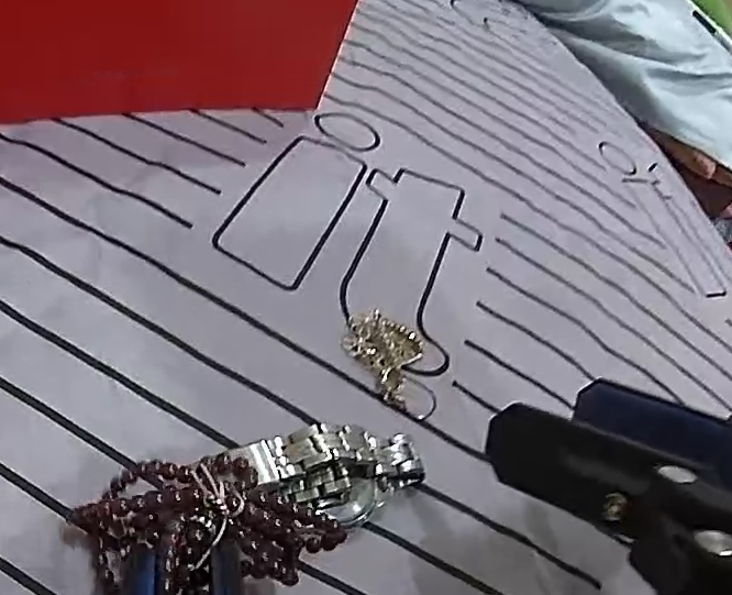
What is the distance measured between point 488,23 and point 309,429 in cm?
34.5

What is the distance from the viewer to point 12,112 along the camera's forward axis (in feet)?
0.635

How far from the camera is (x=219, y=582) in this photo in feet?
0.335

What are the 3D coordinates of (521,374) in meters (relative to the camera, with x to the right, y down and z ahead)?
(0.051, 0.023, 0.217)

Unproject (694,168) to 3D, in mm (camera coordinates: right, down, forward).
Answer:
(334, -133, 613)

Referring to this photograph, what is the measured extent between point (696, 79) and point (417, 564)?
60.5cm

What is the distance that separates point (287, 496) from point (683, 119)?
0.578 m

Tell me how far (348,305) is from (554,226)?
0.393 ft

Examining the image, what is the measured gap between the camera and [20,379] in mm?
145

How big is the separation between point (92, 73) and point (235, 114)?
5.9 centimetres

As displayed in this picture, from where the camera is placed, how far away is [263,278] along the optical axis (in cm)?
19.6

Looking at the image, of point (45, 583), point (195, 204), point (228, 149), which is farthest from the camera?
point (228, 149)

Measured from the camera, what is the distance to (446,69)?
336 mm

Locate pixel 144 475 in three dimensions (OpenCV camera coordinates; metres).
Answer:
(-0.049, 0.040, 0.141)

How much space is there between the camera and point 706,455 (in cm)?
15.5

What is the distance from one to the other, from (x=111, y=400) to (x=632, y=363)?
0.189 meters

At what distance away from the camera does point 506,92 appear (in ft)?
1.144

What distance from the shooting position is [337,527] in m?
0.153

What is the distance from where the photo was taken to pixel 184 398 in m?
0.161

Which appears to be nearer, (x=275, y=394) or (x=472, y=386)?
(x=275, y=394)

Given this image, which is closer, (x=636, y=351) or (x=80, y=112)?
(x=80, y=112)

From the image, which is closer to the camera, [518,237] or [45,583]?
[45,583]

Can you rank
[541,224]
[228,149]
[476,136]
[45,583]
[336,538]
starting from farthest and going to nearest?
[476,136] > [541,224] > [228,149] > [336,538] > [45,583]
